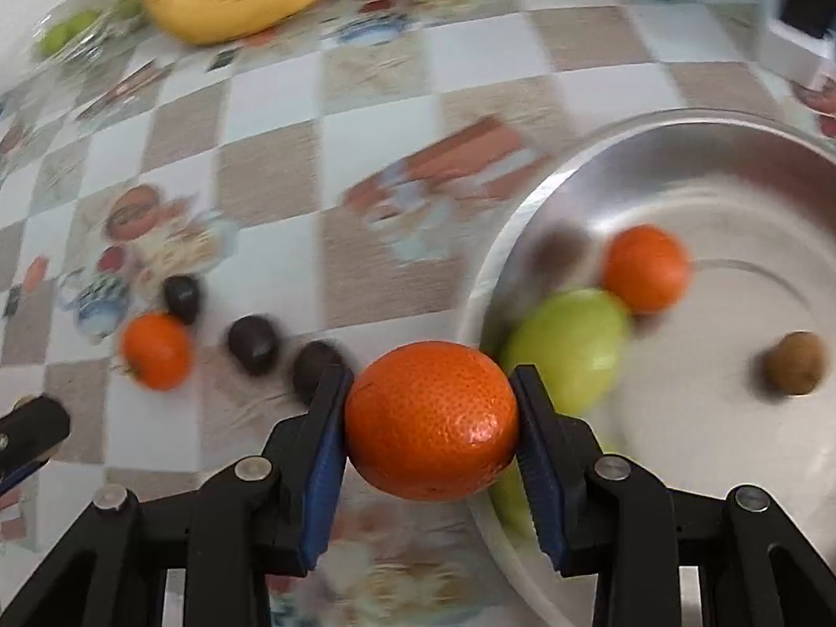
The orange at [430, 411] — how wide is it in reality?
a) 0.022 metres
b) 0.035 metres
b
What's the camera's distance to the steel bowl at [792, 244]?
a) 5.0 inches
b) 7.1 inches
b
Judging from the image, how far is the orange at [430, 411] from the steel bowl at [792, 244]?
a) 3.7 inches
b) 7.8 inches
b
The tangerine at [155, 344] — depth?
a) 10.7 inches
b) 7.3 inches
b
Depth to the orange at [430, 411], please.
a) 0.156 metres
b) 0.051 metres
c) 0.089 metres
c
